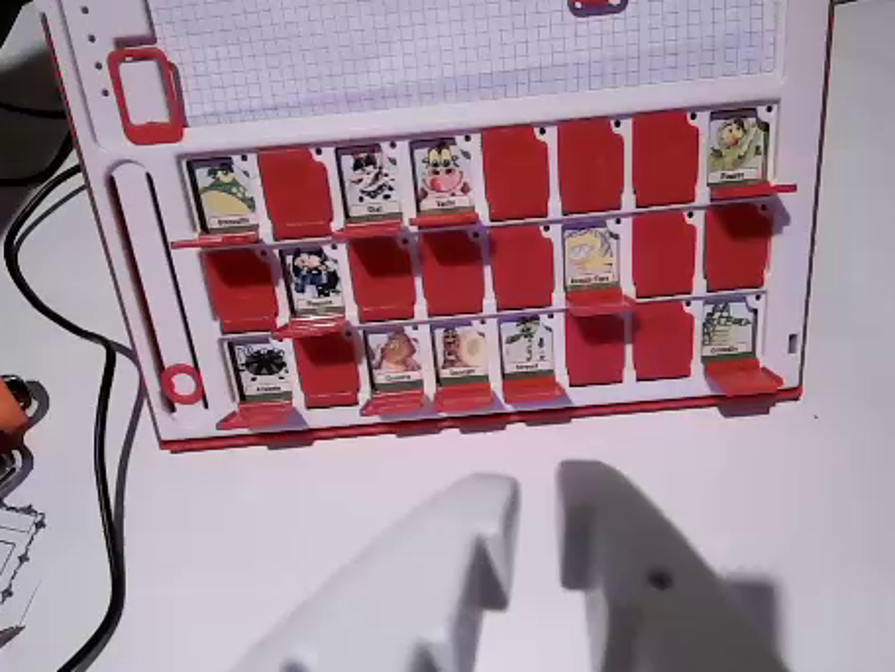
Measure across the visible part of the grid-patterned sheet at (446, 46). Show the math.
Real size ≈ 24.2 cm
Endpoints: (161, 46), (774, 46)
Apparent size = 774 − 161 = 613 px
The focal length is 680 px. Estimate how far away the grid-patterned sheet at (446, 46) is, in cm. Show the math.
Depth = focal length × real size / apparent size = 680 × 24.2 / 613 = 26.8 cm
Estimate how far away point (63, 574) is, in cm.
31.2
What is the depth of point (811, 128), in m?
0.282
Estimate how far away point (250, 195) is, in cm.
29.0
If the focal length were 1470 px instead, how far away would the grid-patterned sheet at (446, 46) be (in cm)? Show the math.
Depth = focal length × real size / apparent size = 1470 × 24.2 / 613 = 58.0 cm
